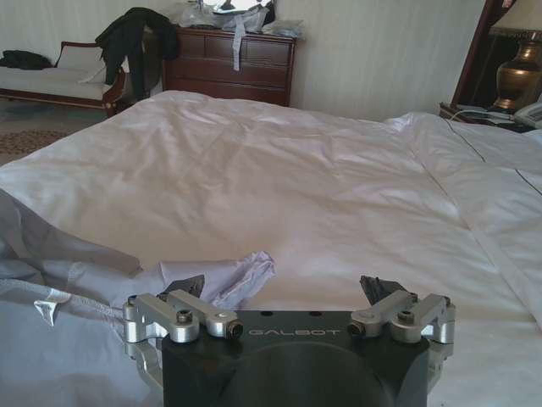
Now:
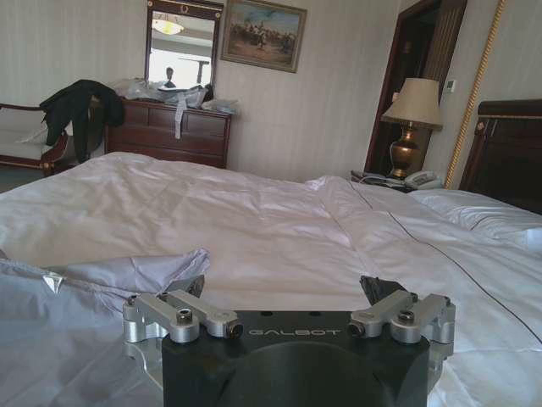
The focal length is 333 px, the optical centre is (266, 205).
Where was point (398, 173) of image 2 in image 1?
[504, 104]
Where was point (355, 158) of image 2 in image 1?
[443, 85]
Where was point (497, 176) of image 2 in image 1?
out of view
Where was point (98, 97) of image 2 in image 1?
[151, 26]
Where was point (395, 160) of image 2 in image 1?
[502, 88]
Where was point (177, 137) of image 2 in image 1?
[236, 69]
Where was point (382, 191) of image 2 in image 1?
[492, 132]
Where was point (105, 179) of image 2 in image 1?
[153, 126]
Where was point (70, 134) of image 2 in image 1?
[127, 71]
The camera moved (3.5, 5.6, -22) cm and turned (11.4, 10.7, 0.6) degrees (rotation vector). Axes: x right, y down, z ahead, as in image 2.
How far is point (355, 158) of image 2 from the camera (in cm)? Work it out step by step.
Match in image 1: (443, 85)
Lens distortion: small
With the camera's turn undone = (443, 85) rotated by (-11.4, -10.7, -0.6) degrees = (363, 160)
Shift in x = 363 - 355 = 8 px, too small to triangulate
Estimated depth ~ 385.3 cm
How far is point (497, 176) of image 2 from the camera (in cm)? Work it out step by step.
Match in image 1: out of view, so can't triangulate
Estimated depth ~ 183.0 cm
